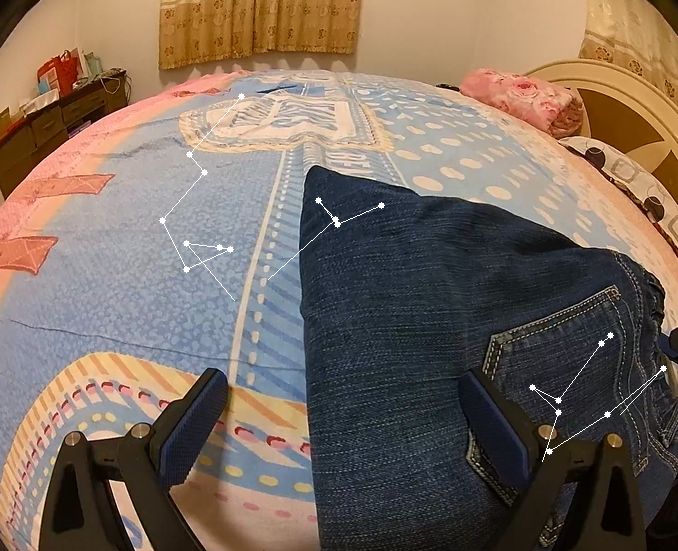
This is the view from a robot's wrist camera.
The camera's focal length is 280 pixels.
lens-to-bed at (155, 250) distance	16.5 cm
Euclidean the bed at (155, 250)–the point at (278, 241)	8.9 cm
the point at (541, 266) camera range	12.3 cm
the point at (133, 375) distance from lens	10.7 cm
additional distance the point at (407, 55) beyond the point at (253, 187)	141.1 cm
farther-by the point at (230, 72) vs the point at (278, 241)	143.9 cm
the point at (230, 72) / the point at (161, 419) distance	237.1 cm
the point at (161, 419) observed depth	7.0 cm
